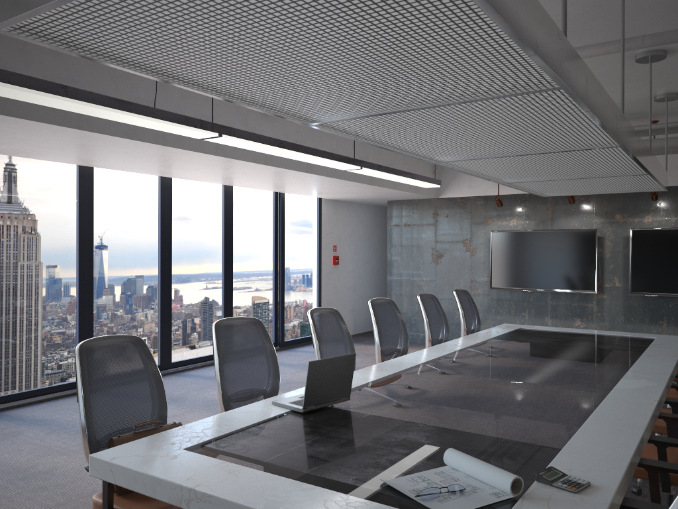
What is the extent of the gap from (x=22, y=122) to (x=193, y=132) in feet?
4.16

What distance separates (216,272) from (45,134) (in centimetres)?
400

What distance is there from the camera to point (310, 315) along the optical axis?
4.43 meters

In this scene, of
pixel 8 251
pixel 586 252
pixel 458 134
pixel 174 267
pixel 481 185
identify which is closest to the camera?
pixel 458 134

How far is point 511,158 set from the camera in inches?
175

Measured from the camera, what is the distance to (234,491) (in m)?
2.09

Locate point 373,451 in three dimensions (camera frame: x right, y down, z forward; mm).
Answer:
(149, 846, 2522)

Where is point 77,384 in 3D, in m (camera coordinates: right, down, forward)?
(-1.25, 0.62, 2.80)

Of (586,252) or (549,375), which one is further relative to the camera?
(586,252)

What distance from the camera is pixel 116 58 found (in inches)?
85.4

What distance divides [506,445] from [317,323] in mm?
2067

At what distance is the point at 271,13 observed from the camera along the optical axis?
175 cm

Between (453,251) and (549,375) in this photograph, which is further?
(453,251)

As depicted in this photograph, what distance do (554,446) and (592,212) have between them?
698 cm

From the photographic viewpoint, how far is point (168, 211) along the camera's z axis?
7.71 meters

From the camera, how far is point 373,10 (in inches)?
68.0

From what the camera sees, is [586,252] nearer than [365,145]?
No

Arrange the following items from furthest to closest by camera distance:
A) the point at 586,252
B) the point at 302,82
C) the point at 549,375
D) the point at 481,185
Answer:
the point at 481,185 > the point at 586,252 > the point at 549,375 > the point at 302,82

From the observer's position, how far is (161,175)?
23.8 feet

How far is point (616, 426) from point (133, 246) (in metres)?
5.96

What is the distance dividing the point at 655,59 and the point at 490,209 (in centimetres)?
460

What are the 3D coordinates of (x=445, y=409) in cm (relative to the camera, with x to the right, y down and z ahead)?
(58, 84, 319)

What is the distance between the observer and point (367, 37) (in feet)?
6.38
